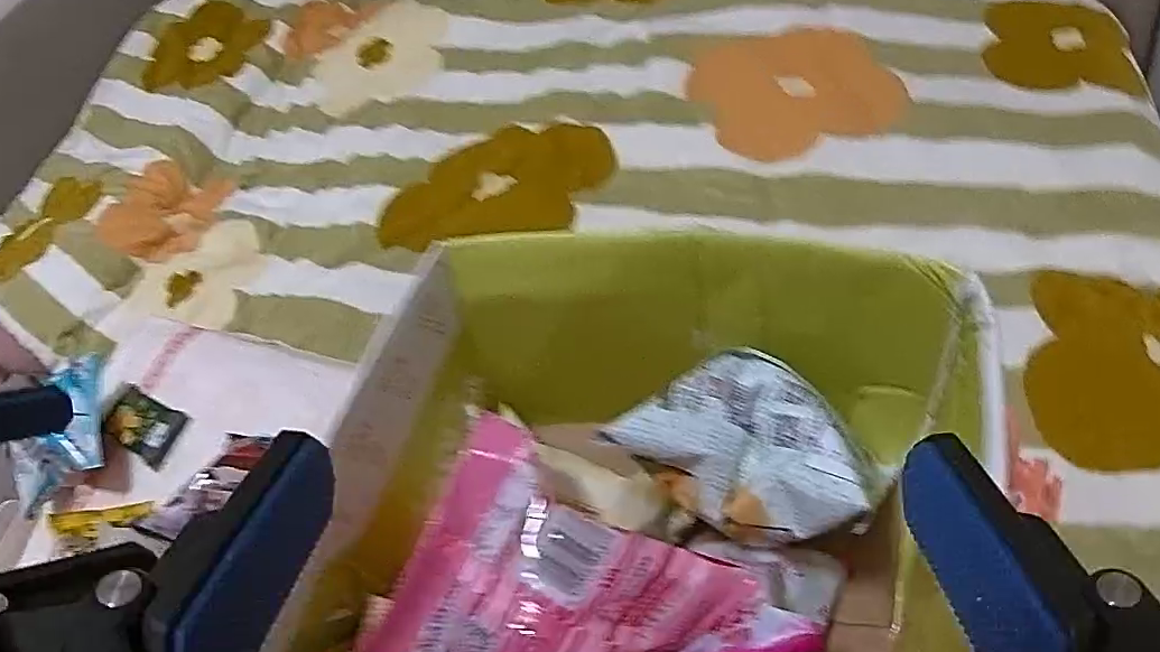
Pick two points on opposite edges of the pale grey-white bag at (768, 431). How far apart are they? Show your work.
Physical size ~ 7.0 cm
Opposite edges: (695, 516), (809, 384)
Size in the image = sqrt((809 - 695)**2 + (516 - 384)**2) = 174 px
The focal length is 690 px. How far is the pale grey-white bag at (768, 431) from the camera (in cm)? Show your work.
Depth = focal length * physical size / size in the image = 690 * 7.0 / 174 = 27.8 cm
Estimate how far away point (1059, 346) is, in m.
0.475
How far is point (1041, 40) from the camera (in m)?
0.805
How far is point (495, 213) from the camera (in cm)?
80.0
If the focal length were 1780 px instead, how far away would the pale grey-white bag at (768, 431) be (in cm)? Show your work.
Depth = focal length * physical size / size in the image = 1780 * 7.0 / 174 = 71.6 cm
